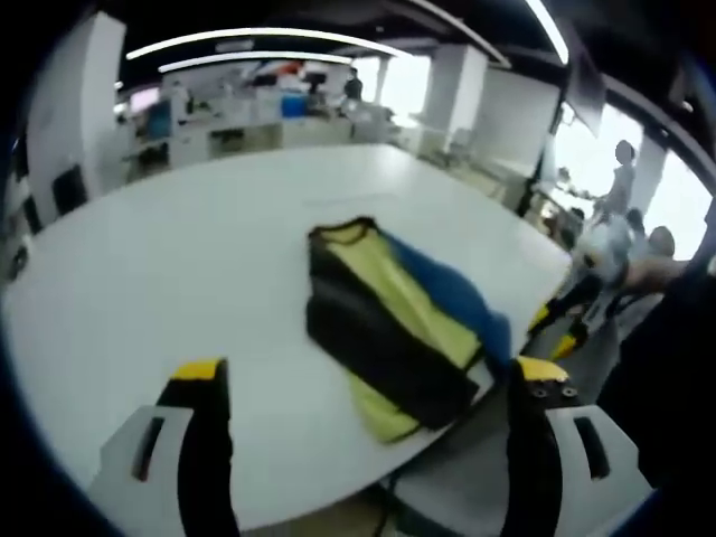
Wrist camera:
Operator: Point 516,342 closer than point 482,290? Yes or no?
Robot: yes
Operator: Compute the depth of point 540,204 in camera coordinates.
Robot: 243.0 centimetres
Operator: How far into the scene is point 204,96, counting from the camera?
Robot: 359.5 centimetres
Operator: Is point 505,203 nearer to the camera than point 435,321, or the other way round?
Robot: point 435,321
Operator: Tell me how far into the scene point 544,142 sits, measured from the camera.
Robot: 74.9 centimetres
Operator: Please determine how far apart point 435,321 and point 482,290 are.
Robot: 17.5 centimetres
